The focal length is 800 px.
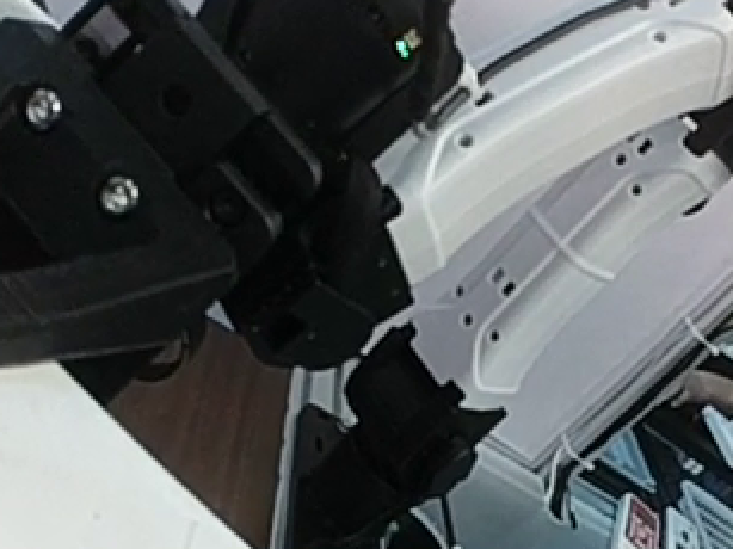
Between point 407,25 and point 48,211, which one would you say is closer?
point 48,211

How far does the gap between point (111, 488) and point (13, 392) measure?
0.019 m

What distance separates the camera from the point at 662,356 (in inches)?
28.09

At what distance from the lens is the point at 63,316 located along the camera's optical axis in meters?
0.108

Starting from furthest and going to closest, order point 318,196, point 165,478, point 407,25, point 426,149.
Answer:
point 426,149 > point 318,196 > point 407,25 > point 165,478

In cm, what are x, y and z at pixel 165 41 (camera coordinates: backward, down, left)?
(-15.1, -4.6, 4.0)

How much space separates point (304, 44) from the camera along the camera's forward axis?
0.712 feet

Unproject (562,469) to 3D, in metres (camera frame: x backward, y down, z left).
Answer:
(-0.759, 0.191, -0.192)

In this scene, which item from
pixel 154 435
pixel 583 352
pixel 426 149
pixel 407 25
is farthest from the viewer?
pixel 583 352

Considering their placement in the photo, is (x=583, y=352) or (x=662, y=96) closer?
(x=662, y=96)

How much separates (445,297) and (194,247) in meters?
0.320

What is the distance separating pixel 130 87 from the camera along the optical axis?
0.152 meters

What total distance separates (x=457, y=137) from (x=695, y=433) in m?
1.119

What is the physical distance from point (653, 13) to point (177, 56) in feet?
0.724

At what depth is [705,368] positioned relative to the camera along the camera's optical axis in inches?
48.33

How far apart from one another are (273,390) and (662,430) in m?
0.802

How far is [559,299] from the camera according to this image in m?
0.415

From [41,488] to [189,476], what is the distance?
1.334 feet

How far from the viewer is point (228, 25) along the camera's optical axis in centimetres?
22.0

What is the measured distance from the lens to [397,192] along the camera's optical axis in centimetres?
28.2

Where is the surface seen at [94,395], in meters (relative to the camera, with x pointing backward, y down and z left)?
(-0.156, 0.023, 0.056)

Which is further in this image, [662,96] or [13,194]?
[662,96]

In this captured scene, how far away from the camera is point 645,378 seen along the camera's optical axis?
0.721m
